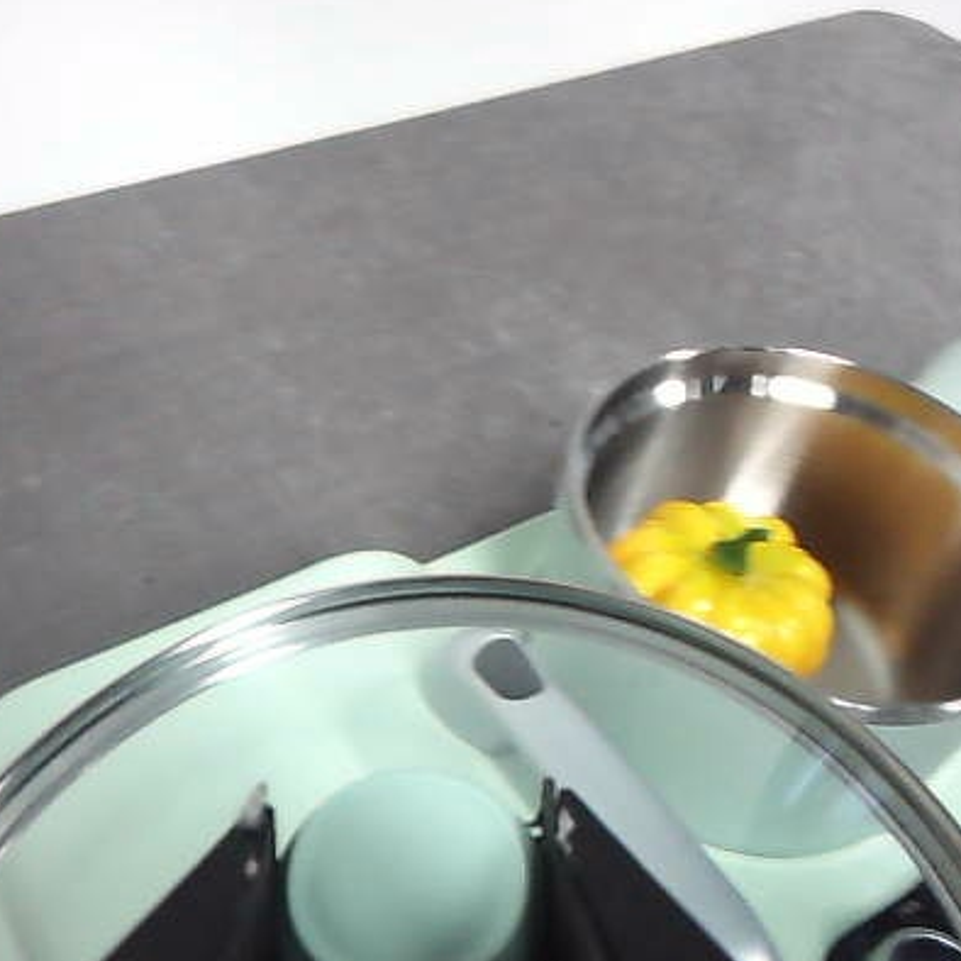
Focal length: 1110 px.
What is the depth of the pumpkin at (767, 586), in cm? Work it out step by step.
Physical size ≈ 7.4 cm
Opposite edges: (642, 523), (836, 621)
Size in the image = √((836 − 642)² + (621 − 523)²) = 217 px
Depth = focal length × physical size / size in the image = 1110 × 7.4 / 217 = 37.9 cm
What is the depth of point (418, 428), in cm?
56.1
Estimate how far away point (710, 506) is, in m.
0.404
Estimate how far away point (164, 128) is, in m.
0.662
